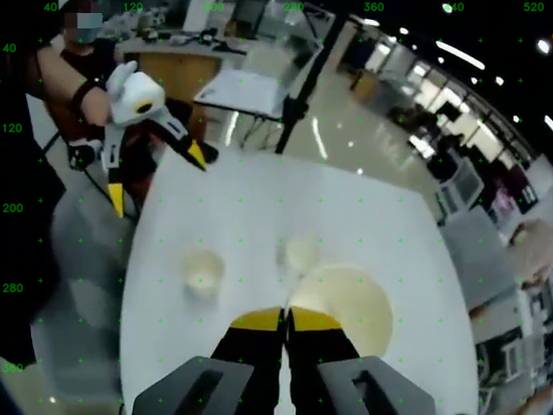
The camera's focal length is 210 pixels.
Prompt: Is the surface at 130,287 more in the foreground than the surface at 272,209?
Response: yes

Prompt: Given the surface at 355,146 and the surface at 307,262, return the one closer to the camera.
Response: the surface at 307,262

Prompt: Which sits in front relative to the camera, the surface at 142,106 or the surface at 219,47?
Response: the surface at 142,106

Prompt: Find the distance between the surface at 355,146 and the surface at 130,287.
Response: 3324 mm

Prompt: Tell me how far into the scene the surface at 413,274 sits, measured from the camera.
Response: 598 mm

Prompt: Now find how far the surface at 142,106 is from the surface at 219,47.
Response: 1865 mm

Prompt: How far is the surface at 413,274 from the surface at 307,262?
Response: 467 mm

